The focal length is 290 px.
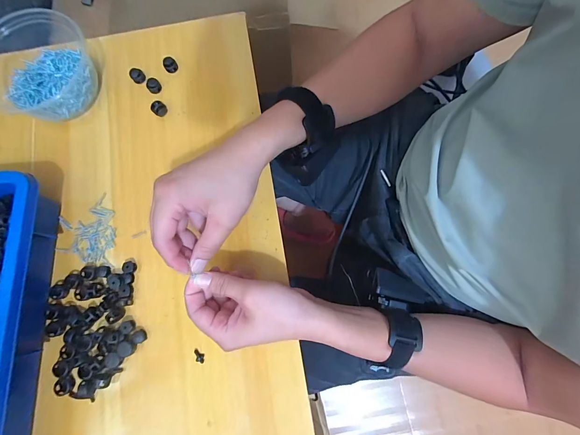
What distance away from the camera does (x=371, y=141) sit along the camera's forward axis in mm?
420

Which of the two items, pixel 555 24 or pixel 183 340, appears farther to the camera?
pixel 183 340

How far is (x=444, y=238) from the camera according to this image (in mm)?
305

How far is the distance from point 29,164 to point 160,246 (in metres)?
0.272

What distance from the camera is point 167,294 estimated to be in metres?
0.334

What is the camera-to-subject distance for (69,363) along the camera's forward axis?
315mm

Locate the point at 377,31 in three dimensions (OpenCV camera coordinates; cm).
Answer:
(9.0, -19.2, 30.3)

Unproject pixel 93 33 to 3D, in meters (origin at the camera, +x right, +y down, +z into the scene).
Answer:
(-0.737, -0.691, 1.105)

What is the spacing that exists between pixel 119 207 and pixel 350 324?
0.299 m

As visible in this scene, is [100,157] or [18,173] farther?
[100,157]

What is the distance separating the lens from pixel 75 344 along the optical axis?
0.319 m

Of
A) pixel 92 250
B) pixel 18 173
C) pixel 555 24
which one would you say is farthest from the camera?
pixel 92 250

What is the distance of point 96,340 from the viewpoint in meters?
0.317

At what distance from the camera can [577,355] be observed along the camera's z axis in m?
0.226

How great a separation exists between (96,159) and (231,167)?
0.237 m

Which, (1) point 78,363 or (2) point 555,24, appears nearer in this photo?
(2) point 555,24

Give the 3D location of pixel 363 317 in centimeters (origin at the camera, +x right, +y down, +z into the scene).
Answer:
(7.4, 10.1, 29.7)

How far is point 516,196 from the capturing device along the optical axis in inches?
9.78

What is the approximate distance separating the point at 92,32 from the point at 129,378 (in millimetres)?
1310

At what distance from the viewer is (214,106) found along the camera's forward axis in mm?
381

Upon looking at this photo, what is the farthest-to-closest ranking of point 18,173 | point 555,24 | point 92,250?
point 92,250
point 18,173
point 555,24

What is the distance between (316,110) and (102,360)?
0.344 m

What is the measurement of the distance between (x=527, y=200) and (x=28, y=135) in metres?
0.574
